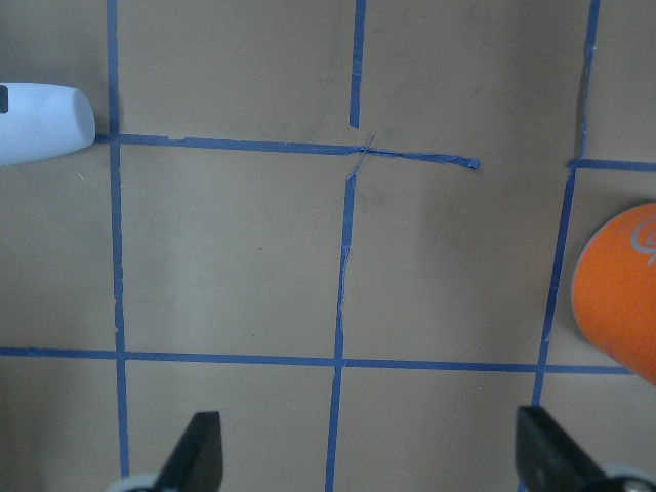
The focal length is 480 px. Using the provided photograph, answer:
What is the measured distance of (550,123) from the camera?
499mm

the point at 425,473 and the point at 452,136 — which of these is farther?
the point at 425,473

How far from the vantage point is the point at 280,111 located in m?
0.486

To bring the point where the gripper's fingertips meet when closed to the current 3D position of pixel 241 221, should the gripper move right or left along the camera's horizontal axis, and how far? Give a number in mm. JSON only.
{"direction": "left", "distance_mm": 106}

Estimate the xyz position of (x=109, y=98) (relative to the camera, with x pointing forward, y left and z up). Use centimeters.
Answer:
(47.8, 22.2, 15.0)

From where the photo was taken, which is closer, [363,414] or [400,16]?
[400,16]

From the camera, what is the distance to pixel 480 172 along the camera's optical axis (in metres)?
0.506

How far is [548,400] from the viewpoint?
56.2 centimetres

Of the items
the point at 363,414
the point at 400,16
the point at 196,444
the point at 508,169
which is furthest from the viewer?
the point at 363,414

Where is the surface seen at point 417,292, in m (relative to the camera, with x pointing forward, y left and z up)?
(0.529, -0.098, -0.050)

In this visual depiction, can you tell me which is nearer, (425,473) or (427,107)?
(427,107)

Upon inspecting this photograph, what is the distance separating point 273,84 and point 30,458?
510 millimetres

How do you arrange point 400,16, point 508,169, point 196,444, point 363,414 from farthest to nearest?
point 363,414 > point 508,169 > point 400,16 > point 196,444

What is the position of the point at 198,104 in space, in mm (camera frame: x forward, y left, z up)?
(481, 133, 146)

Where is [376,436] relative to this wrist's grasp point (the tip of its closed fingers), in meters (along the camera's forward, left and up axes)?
(0.401, -0.044, -0.165)

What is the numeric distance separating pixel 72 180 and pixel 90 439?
297 mm

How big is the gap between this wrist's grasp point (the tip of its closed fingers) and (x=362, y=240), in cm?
36.1

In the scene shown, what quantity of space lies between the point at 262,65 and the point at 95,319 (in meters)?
0.326

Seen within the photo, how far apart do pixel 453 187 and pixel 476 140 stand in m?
0.053

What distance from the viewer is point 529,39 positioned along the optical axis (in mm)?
481

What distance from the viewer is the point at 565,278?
0.533 m

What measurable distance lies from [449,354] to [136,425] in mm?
369

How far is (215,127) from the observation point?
1.596 ft

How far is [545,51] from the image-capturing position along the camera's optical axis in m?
0.484

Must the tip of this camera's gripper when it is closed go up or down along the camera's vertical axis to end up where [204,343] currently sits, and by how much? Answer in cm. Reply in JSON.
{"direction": "down", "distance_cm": 5.0}

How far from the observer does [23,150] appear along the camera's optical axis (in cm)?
43.0

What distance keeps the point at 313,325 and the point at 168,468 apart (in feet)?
1.382
